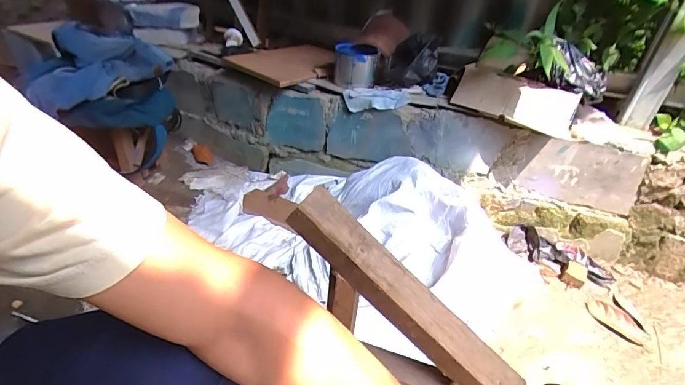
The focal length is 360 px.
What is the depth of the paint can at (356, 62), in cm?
123.0
